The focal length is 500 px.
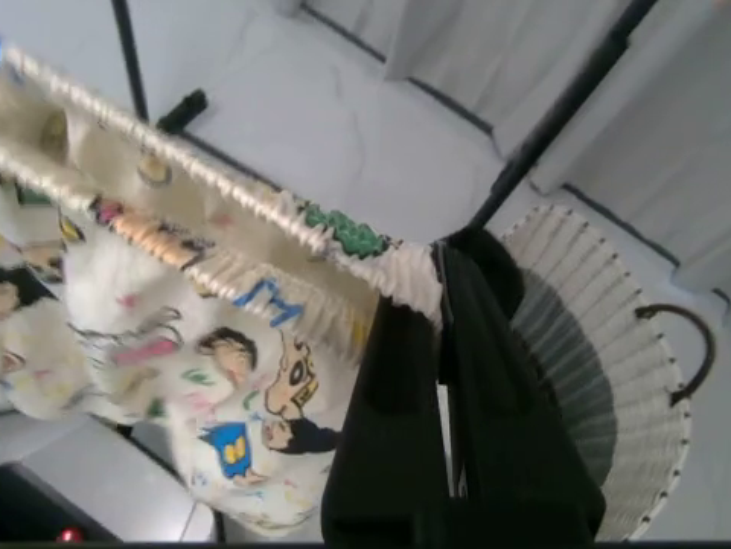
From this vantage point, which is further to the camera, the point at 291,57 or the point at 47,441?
the point at 291,57

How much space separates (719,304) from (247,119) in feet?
4.69

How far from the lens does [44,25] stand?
48.97 inches

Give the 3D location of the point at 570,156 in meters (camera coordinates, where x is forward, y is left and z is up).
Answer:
(1.267, -0.536, 0.309)

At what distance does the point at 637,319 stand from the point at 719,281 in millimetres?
830

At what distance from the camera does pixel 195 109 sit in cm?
122.2

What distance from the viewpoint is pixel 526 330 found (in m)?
0.98

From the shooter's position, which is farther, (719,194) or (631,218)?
(631,218)

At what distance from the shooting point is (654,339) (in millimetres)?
705

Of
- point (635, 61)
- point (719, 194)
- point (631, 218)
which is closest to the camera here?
point (635, 61)

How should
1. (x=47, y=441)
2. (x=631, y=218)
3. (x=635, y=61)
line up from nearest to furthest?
1. (x=47, y=441)
2. (x=635, y=61)
3. (x=631, y=218)

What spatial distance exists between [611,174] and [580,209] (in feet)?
0.45

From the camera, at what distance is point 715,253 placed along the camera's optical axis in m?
1.27

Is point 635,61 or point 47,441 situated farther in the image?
point 635,61

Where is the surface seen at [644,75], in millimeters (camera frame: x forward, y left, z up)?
(1033, -604, 430)

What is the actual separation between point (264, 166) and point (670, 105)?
97.8cm

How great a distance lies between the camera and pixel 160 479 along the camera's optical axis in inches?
25.82

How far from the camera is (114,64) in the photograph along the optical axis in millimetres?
1244

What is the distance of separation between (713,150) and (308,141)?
39.27 inches

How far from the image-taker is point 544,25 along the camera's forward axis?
1200 millimetres

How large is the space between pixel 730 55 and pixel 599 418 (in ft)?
2.65

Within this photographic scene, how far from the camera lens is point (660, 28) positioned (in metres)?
1.00

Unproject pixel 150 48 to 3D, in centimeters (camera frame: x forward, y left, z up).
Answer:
(130.0, 55.9, 58.8)
